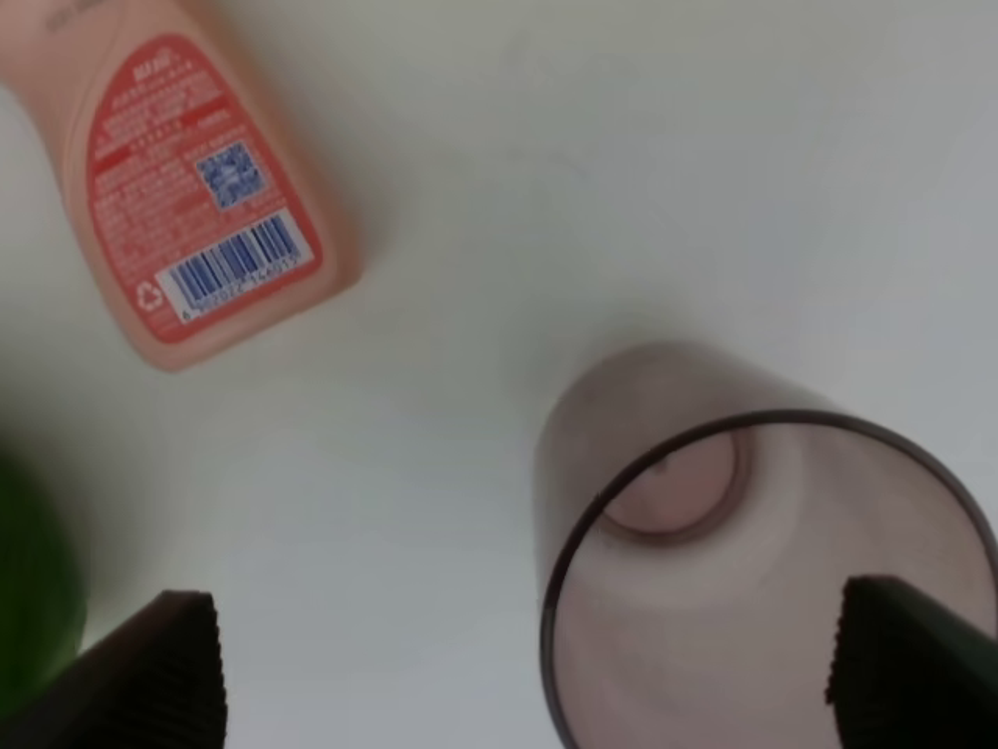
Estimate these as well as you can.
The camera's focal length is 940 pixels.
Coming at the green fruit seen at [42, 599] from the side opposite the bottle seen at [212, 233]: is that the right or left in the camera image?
left
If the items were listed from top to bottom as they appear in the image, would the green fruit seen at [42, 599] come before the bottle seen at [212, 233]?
no
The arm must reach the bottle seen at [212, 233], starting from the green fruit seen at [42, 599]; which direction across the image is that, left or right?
right
